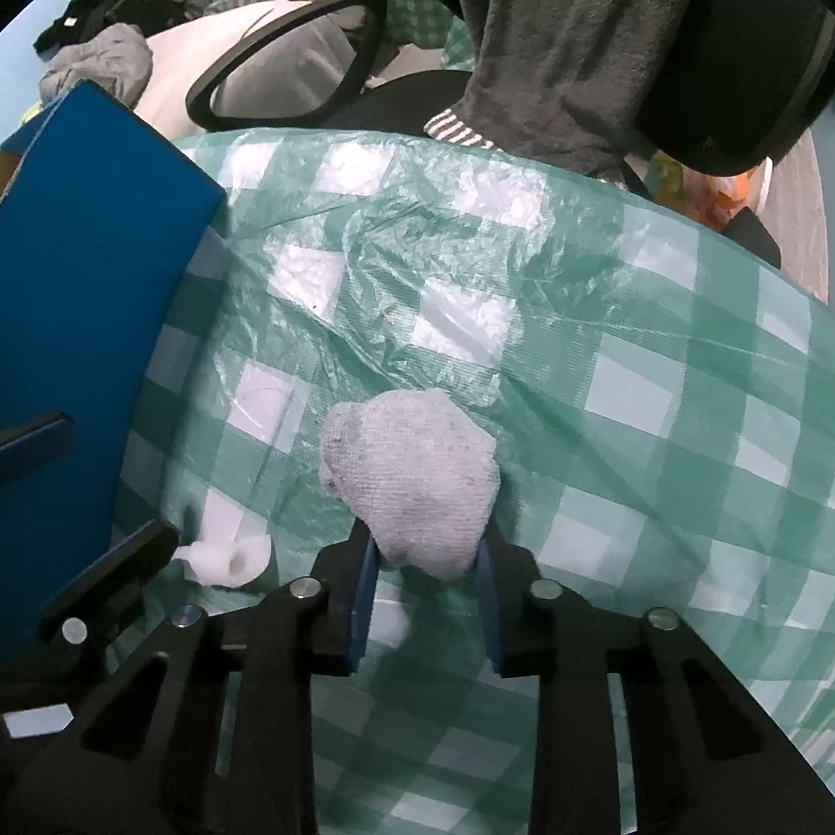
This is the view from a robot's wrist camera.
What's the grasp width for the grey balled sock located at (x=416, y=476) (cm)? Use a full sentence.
The width across the grey balled sock located at (x=416, y=476) works out to 5.4 centimeters.

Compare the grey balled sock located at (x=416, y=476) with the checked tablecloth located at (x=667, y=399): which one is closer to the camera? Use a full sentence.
Of the grey balled sock located at (x=416, y=476) and the checked tablecloth located at (x=667, y=399), the shallower in depth is the grey balled sock.

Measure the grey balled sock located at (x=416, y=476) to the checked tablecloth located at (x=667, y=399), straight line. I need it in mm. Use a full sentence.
The Euclidean distance from the grey balled sock located at (x=416, y=476) to the checked tablecloth located at (x=667, y=399) measures 97 millimeters.

